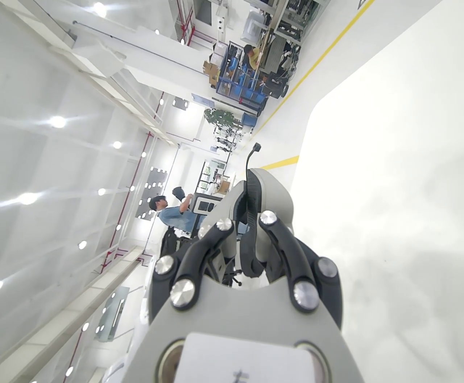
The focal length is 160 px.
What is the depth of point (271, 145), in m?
3.234
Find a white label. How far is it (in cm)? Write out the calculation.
Position in the image: (210, 358)
Edges: (181, 357), (311, 357)
Apparent size = 311 - 181 = 130 px
True size ≈ 3.5 cm
Distance from the camera = focal length · true size / apparent size = 160 · 3.5 / 130 = 4.3 cm
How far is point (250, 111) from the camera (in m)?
4.931
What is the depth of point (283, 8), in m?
2.829
